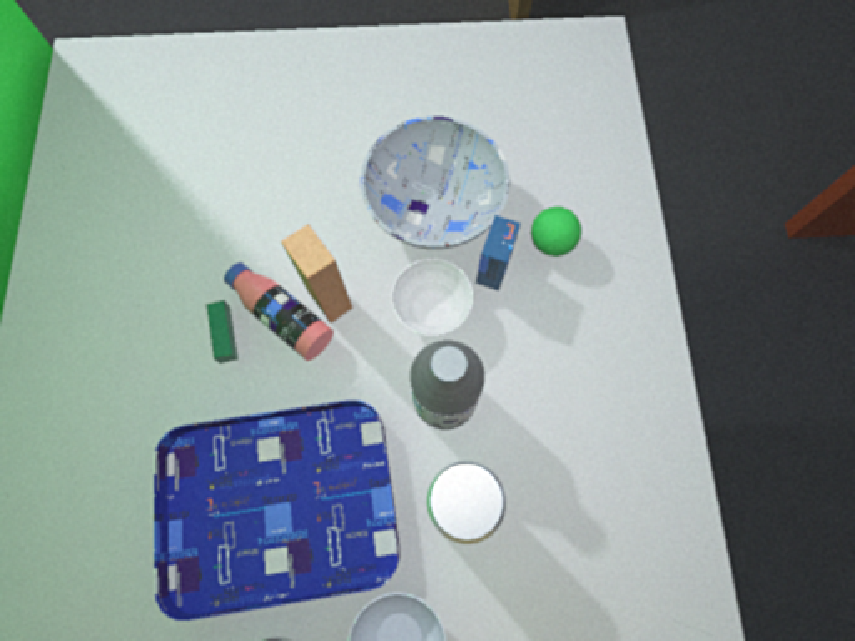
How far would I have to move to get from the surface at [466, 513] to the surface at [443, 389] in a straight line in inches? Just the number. 4
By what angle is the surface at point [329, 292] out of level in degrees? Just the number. 90
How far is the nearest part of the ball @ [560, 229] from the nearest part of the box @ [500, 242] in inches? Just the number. 1
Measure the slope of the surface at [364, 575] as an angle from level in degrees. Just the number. 0
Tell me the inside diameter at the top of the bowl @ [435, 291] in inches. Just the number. 3
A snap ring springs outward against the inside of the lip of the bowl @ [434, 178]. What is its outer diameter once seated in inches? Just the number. 6
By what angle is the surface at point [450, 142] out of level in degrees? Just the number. 56
